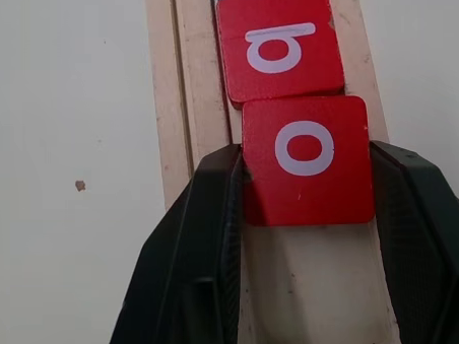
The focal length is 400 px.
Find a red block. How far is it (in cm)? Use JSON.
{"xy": [305, 143], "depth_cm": 9.2}
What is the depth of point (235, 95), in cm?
10.2
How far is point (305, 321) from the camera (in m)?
0.10
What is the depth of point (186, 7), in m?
0.12
